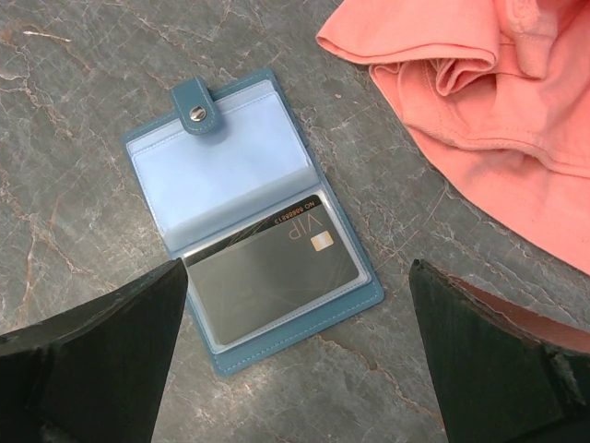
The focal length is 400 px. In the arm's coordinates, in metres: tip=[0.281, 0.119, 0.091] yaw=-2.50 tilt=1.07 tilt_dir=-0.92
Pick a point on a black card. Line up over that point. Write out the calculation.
Black card: at (279, 263)
Going straight down, the gripper lands at: (301, 276)
Error right in the picture ~ -0.012 m
Error up in the picture ~ 0.008 m
Picture right, in the arm's axes = (cos(yaw), sin(yaw)) = (cos(-2.50), sin(-2.50)) = (-0.801, -0.598)
Picture up, in the arm's axes = (-sin(yaw), cos(yaw)) = (0.598, -0.801)
Move = error right * picture right + error up * picture up = -0.012 * (-0.801, -0.598) + 0.008 * (0.598, -0.801) = (0.014, 0.001) m
Goal = tip + move = (0.281, 0.119) + (0.014, 0.001) = (0.295, 0.120) m
Length of the move = sqrt(0.014**2 + 0.001**2) = 0.014 m
Lined up before the move (within 0.02 m)? 0.014 < 0.02, so yes
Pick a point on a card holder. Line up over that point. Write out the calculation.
Card holder: at (247, 212)
Going straight down, the gripper lands at: (301, 276)
Error right in the picture ~ -0.030 m
Error up in the picture ~ 0.036 m
Picture right, in the arm's axes = (cos(yaw), sin(yaw)) = (cos(-2.50), sin(-2.50)) = (-0.801, -0.598)
Picture up, in the arm's axes = (-sin(yaw), cos(yaw)) = (0.598, -0.801)
Move = error right * picture right + error up * picture up = -0.030 * (-0.801, -0.598) + 0.036 * (0.598, -0.801) = (0.046, -0.011) m
Goal = tip + move = (0.281, 0.119) + (0.046, -0.011) = (0.327, 0.108) m
Length of the move = sqrt(0.046**2 + (-0.011)**2) = 0.047 m
Lined up before the move (within 0.02 m)? 0.047 >= 0.02, so no
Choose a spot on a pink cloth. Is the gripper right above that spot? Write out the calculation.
Pink cloth: at (537, 89)
Going straight down, the gripper lands at: (301, 276)
Error right in the picture ~ 0.125 m
Error up in the picture ~ 0.094 m
Picture right, in the arm's axes = (cos(yaw), sin(yaw)) = (cos(-2.50), sin(-2.50)) = (-0.801, -0.598)
Picture up, in the arm's axes = (-sin(yaw), cos(yaw)) = (0.598, -0.801)
Move = error right * picture right + error up * picture up = 0.125 * (-0.801, -0.598) + 0.094 * (0.598, -0.801) = (-0.044, -0.150) m
Goal = tip + move = (0.281, 0.119) + (-0.044, -0.150) = (0.237, -0.031) m
Length of the move = sqrt((-0.044)**2 + (-0.150)**2) = 0.156 m
Lined up (within 0.02 m)? 0.156 >= 0.02, so no
